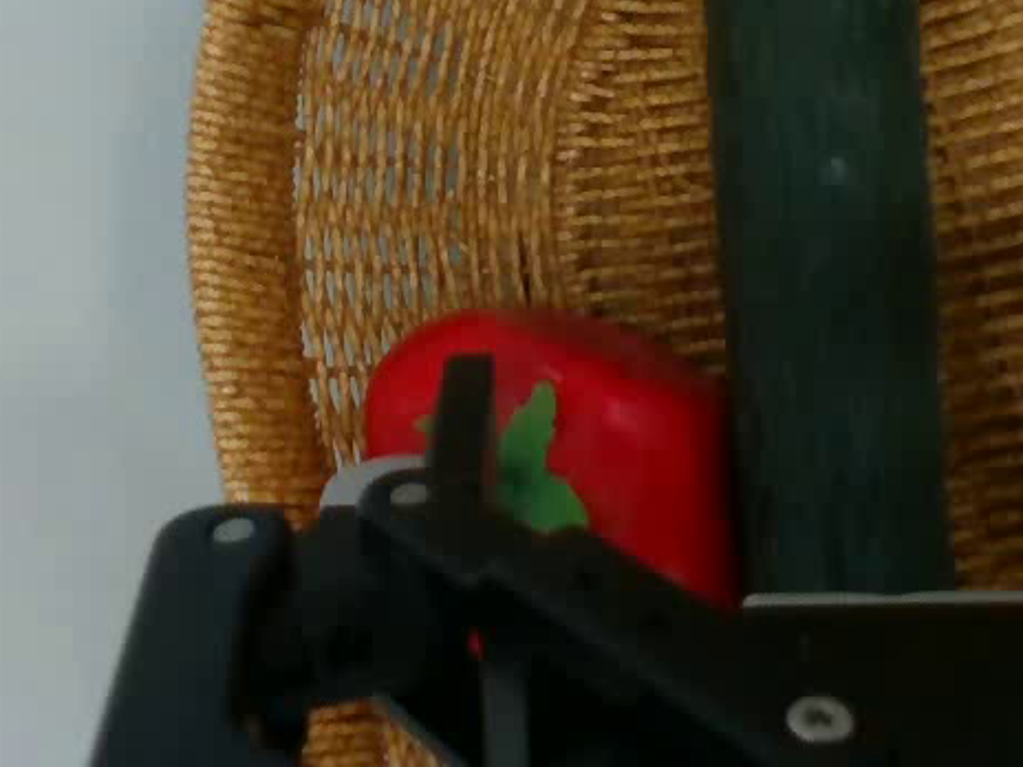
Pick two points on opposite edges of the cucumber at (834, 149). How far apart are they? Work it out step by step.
Real size ~ 3.7 cm
Edges: (712, 157), (926, 144)
Size in the image = sqrt((926 - 712)**2 + (157 - 144)**2) = 214 px
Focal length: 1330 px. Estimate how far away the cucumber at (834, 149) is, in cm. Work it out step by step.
Distance from the camera = focal length * real size / size in the image = 1330 * 3.7 / 214 = 23.0 cm
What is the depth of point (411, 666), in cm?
13.1
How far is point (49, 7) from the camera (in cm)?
38.8
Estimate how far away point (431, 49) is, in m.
0.285
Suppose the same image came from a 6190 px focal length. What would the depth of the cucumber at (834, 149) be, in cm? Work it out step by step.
Distance from the camera = focal length * real size / size in the image = 6190 * 3.7 / 214 = 107.0 cm
